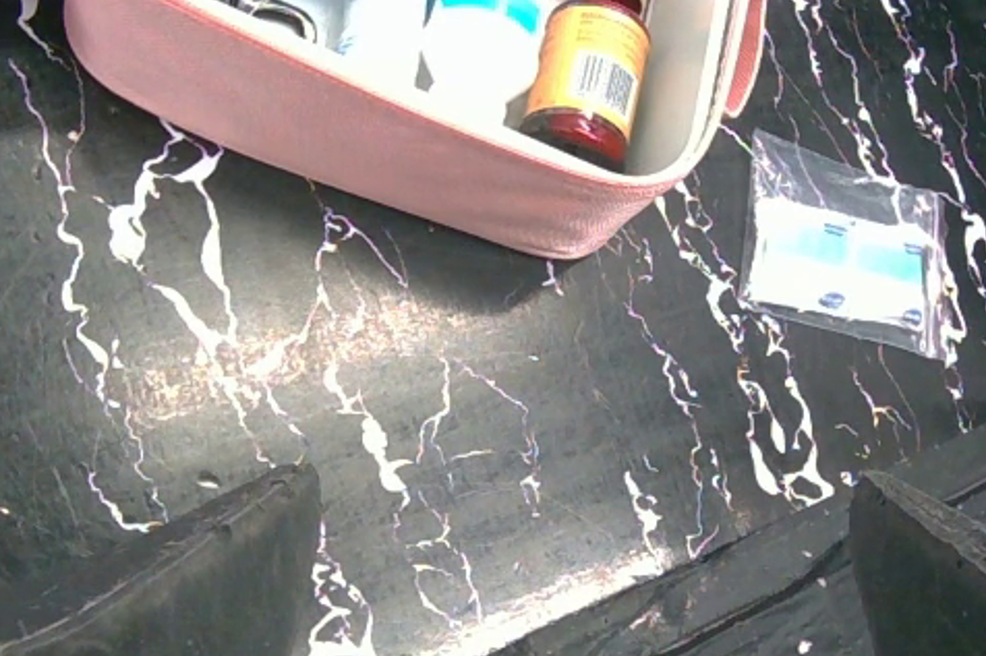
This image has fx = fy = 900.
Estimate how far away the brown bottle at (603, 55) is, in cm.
35.8
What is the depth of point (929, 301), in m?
0.465
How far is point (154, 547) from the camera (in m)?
0.104
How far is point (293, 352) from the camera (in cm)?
32.5
